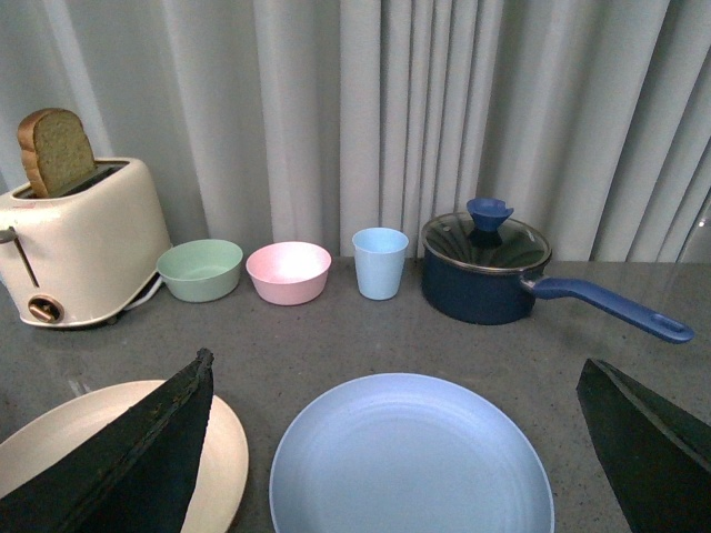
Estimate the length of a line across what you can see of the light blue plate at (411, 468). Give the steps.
Real size ≈ 21.9 cm
Edges: (276, 453), (537, 453)
Size in the image = 537 - 276 = 261 px
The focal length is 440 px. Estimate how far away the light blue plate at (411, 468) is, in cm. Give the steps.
Distance = focal length * real size / size in the image = 440 * 21.9 / 261 = 36.9 cm
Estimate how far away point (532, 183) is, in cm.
64.4
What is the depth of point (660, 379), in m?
0.487
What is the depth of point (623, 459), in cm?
8.5
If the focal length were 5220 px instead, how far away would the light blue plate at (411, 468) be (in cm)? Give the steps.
Distance = focal length * real size / size in the image = 5220 * 21.9 / 261 = 438.0 cm
